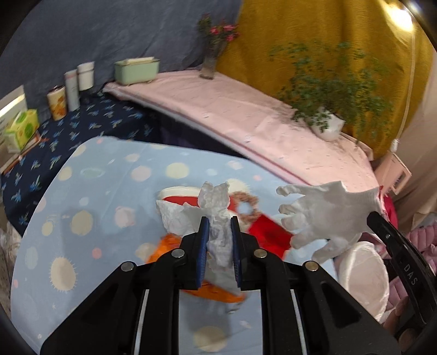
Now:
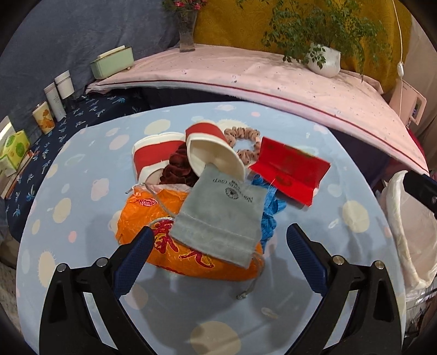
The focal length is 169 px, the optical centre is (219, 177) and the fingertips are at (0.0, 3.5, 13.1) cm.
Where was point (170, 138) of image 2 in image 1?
[192, 193]
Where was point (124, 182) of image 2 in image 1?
[149, 220]
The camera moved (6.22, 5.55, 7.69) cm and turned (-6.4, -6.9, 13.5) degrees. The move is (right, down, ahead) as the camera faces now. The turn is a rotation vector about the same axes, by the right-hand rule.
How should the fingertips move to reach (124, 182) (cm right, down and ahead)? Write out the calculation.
Same point in image 1: (149, 220)
Lens distortion: too large to triangulate
Depth by eye ≈ 21.2 cm
Right of the camera ≈ -13.4 cm
Down from the camera ≈ 0.8 cm
From the fingertips = (right, down, depth) - fingertips = (-13.4, 0.8, 21.2) - (0.0, 3.5, 13.1) = (-13.4, -2.7, 8.1) cm
Between the fingers? no
